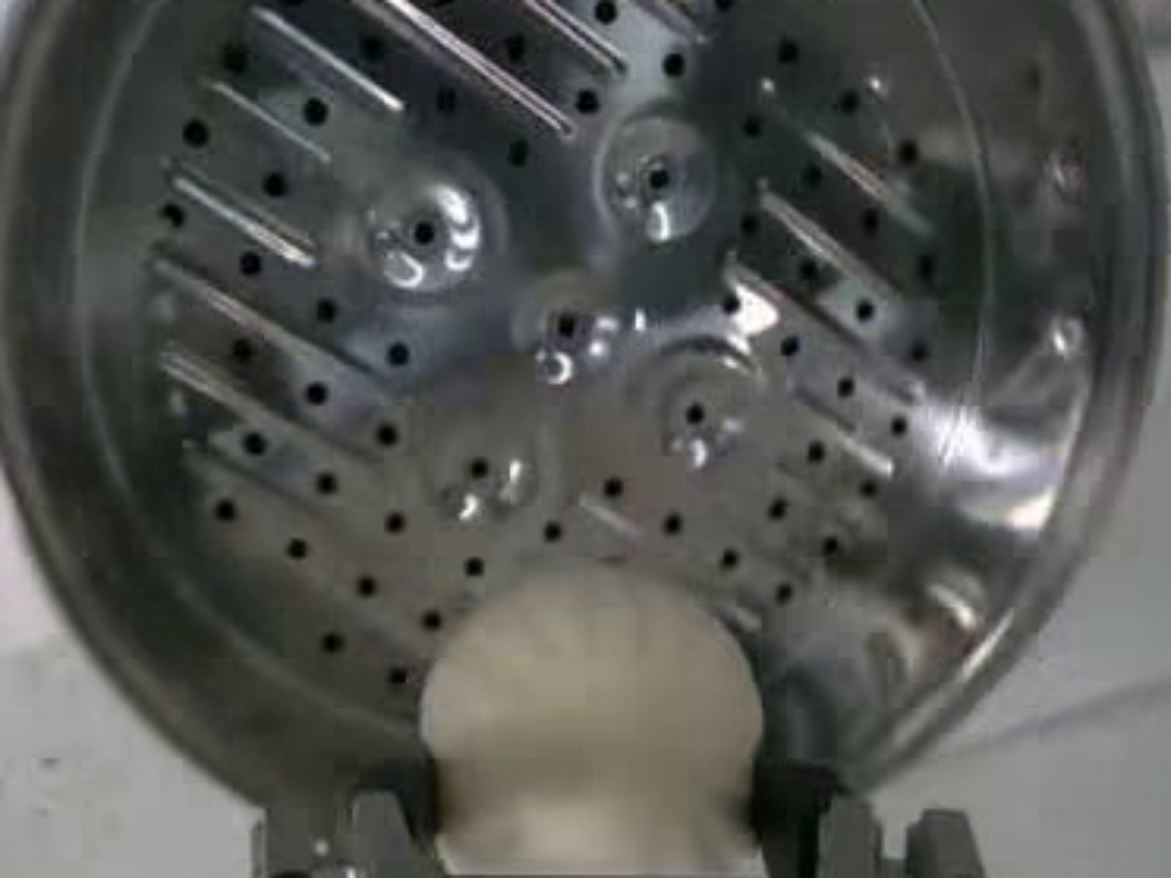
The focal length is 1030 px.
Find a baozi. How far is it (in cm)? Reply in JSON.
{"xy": [590, 725], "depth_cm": 22.1}
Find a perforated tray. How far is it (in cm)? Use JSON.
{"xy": [568, 303], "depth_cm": 31.0}
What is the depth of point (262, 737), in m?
0.281
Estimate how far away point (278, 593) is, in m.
0.322
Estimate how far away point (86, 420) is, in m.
0.271
